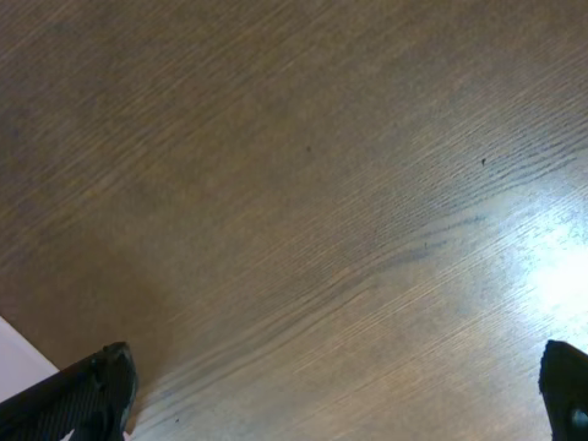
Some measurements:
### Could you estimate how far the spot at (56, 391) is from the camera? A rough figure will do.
Approximately 3 inches

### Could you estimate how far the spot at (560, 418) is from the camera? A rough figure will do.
Approximately 3 inches

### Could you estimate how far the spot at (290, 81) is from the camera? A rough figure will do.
Approximately 11 inches

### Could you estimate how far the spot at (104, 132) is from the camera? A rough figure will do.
Approximately 11 inches

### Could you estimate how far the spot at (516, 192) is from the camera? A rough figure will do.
Approximately 11 inches

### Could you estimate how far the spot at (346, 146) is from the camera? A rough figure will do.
Approximately 11 inches

